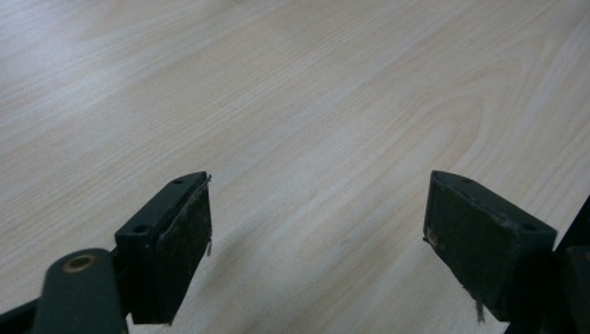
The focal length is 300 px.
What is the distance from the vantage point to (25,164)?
0.13 meters

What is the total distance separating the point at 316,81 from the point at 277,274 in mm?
102

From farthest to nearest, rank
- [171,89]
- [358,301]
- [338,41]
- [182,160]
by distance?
1. [338,41]
2. [171,89]
3. [182,160]
4. [358,301]

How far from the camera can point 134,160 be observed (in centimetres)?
13.4

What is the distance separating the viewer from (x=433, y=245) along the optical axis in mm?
109

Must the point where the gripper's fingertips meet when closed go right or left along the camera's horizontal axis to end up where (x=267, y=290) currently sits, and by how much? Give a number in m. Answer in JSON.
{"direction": "left", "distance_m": 0.019}

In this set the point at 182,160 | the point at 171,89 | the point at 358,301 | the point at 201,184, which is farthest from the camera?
the point at 171,89

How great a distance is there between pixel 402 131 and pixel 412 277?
2.70 inches

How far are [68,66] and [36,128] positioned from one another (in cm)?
4.3

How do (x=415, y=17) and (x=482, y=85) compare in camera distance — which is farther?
(x=415, y=17)

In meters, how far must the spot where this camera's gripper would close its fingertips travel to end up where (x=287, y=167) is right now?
0.03

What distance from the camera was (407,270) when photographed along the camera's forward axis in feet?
0.37

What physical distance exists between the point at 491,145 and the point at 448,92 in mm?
36

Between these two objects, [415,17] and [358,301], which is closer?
[358,301]

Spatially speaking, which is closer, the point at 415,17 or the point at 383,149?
the point at 383,149

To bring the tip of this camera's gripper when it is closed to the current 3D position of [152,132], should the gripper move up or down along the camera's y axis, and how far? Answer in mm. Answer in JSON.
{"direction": "up", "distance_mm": 24}

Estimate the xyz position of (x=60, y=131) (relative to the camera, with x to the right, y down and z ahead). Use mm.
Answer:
(-110, -17, 141)

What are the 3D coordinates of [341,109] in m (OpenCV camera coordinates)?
(0.023, -0.029, 0.153)

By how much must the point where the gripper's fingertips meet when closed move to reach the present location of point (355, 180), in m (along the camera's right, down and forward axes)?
(0.017, -0.002, 0.019)

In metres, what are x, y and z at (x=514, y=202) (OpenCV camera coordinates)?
(0.095, 0.015, 0.130)

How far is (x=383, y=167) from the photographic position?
0.14 metres

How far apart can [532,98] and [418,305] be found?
0.13 m

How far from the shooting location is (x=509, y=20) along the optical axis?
0.643 ft

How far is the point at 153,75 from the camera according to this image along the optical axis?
16.0 centimetres

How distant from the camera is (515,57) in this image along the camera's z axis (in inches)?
6.98

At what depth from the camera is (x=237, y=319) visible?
0.341ft

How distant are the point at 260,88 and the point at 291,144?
39mm
